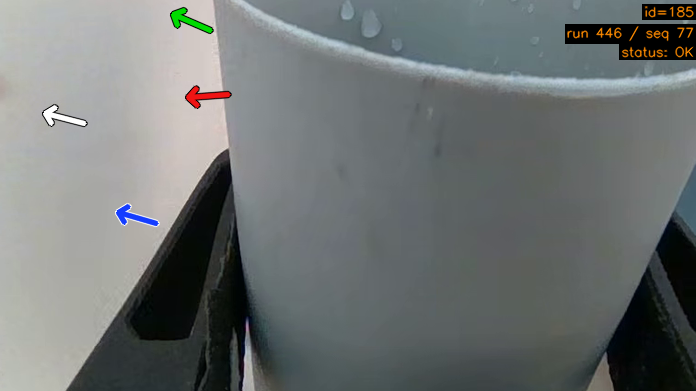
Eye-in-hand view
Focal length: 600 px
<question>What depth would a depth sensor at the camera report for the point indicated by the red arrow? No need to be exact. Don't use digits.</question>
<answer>eight inches</answer>
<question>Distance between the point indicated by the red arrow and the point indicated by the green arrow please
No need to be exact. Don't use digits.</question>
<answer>one inch</answer>
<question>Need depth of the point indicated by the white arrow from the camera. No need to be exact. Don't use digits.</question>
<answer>six inches</answer>
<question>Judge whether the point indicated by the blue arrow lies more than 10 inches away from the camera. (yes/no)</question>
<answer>no</answer>
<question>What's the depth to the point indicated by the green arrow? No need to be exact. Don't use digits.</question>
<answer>seven inches</answer>
